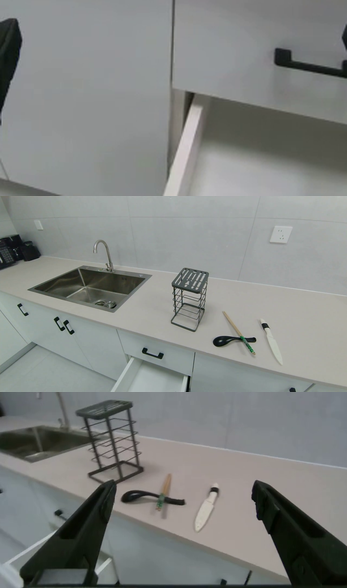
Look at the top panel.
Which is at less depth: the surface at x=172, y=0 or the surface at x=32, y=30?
surface at x=172, y=0

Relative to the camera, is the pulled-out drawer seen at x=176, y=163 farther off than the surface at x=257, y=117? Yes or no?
no

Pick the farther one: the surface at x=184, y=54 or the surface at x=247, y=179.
surface at x=247, y=179

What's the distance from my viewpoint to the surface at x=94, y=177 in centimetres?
87.4

